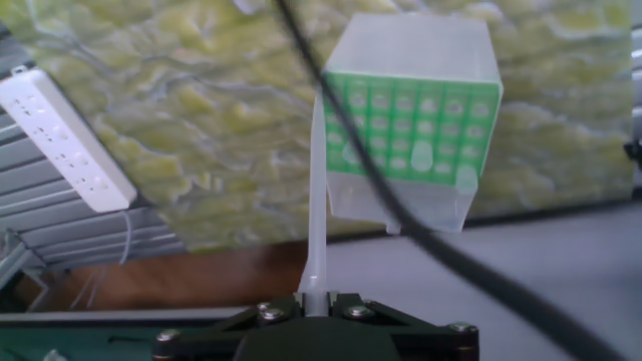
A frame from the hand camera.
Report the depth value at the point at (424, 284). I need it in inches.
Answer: approximately 24.4 inches
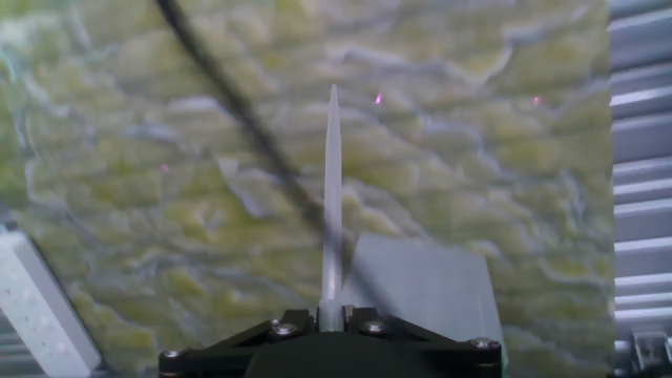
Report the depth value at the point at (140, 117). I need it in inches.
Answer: approximately 17.2 inches
